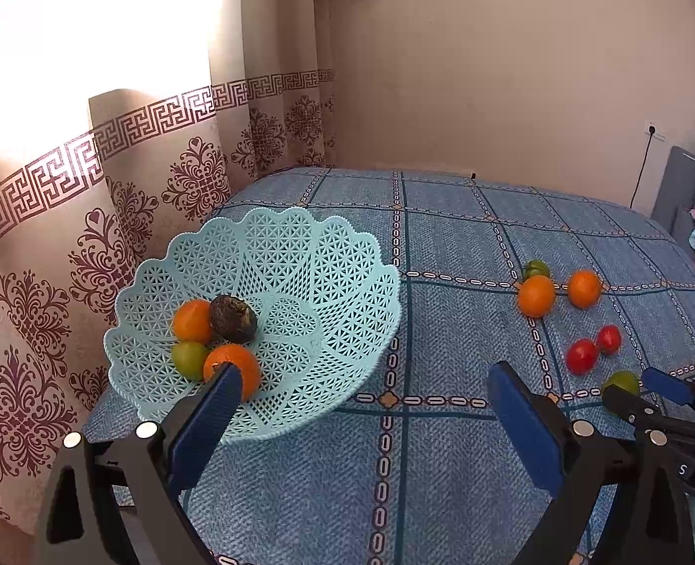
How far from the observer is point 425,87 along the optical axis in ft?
3.161

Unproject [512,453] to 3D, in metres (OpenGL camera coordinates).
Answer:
(0.107, -0.113, -0.157)

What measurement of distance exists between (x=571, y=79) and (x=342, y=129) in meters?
1.000

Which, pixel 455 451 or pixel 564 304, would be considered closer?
pixel 455 451

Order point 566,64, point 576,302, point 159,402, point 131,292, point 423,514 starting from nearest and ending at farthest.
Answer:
1. point 423,514
2. point 159,402
3. point 131,292
4. point 576,302
5. point 566,64

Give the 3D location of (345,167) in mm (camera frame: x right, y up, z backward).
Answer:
(-11, 480, -1221)

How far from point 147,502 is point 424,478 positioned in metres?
0.154

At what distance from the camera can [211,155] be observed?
0.391 metres

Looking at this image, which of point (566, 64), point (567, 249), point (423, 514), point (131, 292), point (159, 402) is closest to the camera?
point (423, 514)

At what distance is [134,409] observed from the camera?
175mm

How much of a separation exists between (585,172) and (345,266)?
1.391 m

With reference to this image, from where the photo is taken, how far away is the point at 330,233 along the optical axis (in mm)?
264

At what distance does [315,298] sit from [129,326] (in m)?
0.159

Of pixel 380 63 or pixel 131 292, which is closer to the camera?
pixel 131 292

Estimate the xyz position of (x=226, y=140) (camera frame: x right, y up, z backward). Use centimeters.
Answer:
(-21.9, 25.2, -48.0)

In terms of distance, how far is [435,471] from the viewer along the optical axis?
0.495 feet

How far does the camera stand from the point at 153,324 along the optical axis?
0.705 ft

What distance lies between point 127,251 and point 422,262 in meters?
0.300

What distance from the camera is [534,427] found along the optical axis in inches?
2.72

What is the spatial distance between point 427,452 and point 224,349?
0.142 m

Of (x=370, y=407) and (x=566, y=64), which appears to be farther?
(x=566, y=64)

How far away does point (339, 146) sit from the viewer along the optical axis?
117.0 cm

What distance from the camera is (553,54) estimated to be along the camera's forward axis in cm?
74.1
